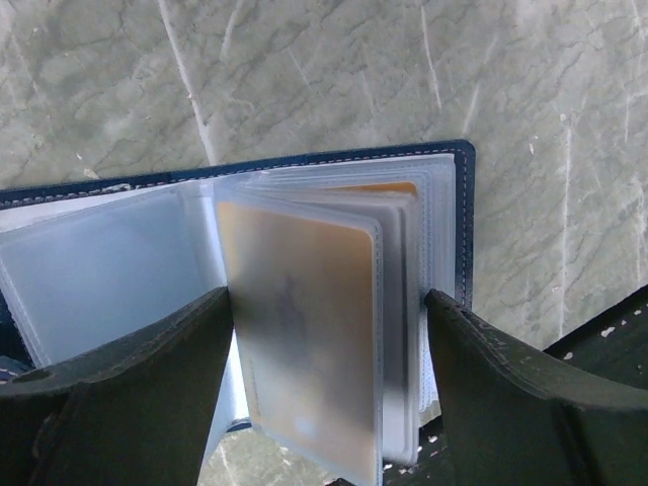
- Depth of the spot at <15, 446> from the viewer?
- 2.1 inches
- Depth of the spot at <416, 142> from the viewer?
- 5.9 inches
- Depth of the spot at <360, 263> from the viewer?
- 4.8 inches
- Depth of the spot at <556, 91> from the viewer?
- 5.9 inches
- Depth of the spot at <475, 325> from the viewer?
- 4.1 inches
- Depth of the spot at <129, 382> from the viewer?
- 3.1 inches
- Need depth of the spot at <490, 347> from the camera.
- 3.6 inches
- The spot at <475, 325> and the spot at <416, 142>: distance?
- 2.8 inches
